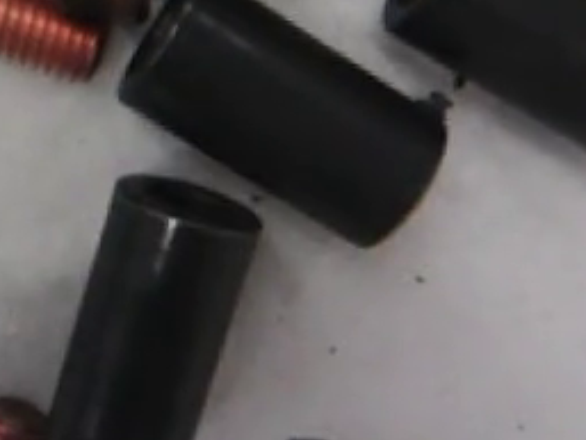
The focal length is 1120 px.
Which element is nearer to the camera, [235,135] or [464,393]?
[235,135]

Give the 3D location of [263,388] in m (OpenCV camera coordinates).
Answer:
(-0.004, 0.022, 0.146)

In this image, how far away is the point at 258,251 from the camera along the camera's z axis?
14.0cm

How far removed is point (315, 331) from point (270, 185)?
0.027 m

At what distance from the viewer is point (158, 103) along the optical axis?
0.393 ft

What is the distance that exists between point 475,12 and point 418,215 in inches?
1.19

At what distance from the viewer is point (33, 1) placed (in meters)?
0.121

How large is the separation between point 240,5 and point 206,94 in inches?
0.40

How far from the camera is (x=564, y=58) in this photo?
12.3cm

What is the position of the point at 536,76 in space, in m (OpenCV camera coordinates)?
(0.026, -0.016, 0.125)

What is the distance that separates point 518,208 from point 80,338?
5.7cm

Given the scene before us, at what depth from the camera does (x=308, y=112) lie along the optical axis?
0.122m

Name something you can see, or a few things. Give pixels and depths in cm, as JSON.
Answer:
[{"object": "black sleeve", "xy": [156, 331], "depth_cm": 12.0}]

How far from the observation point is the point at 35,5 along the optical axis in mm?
121

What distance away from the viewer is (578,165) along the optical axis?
0.143m

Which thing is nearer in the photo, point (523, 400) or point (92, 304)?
point (92, 304)

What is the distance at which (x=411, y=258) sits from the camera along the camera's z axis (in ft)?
0.471
